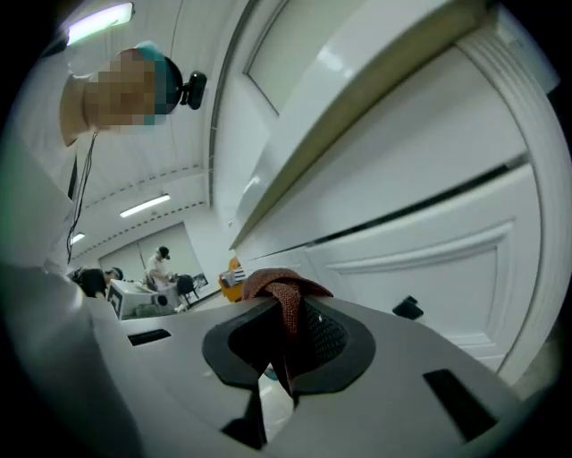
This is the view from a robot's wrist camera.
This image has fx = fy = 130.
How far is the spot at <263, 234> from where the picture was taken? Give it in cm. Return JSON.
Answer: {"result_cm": 34.0}
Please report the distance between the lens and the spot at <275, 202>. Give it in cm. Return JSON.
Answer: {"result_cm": 24.3}
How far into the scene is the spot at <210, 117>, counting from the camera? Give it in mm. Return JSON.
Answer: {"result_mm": 1410}
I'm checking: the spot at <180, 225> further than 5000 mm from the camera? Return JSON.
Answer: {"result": false}
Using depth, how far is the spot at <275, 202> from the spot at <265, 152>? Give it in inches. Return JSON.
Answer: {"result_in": 4.0}
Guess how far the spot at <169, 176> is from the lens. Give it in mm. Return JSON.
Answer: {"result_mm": 2031}
